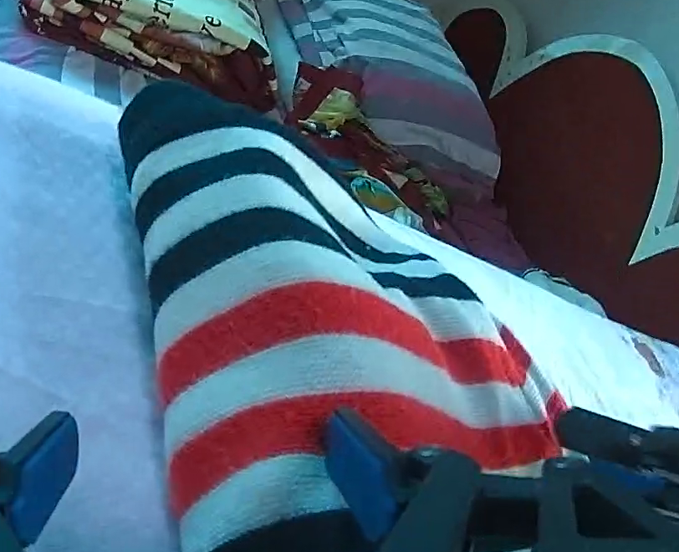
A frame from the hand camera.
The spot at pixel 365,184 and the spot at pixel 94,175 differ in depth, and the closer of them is the spot at pixel 94,175.
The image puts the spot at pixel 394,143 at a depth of 1279 millimetres.
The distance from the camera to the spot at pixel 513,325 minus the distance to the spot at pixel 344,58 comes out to -827 millimetres.
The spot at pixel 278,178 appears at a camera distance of 238 millimetres.
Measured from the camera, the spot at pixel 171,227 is 212 millimetres away.
